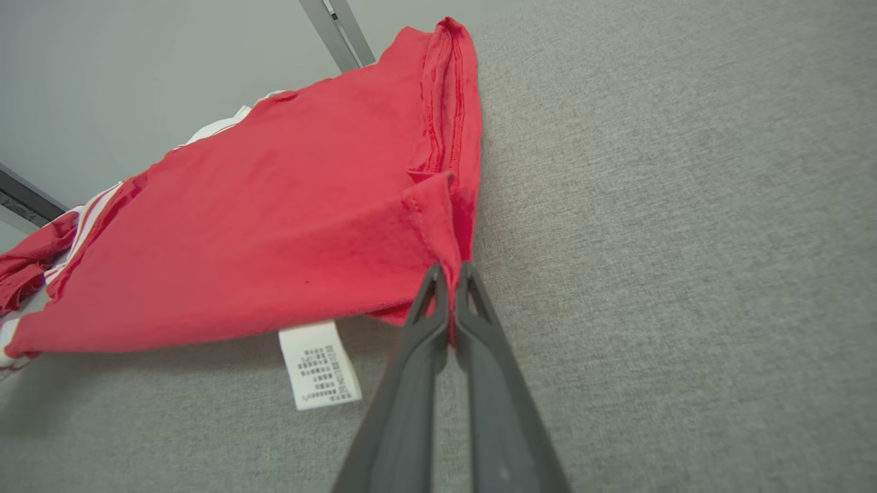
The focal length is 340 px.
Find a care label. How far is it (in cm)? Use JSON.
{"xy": [324, 381], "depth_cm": 12.0}
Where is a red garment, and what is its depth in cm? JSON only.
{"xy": [288, 248], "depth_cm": 16.8}
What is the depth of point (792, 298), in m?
0.109
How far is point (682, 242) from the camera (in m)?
0.132
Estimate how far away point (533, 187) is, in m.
0.172
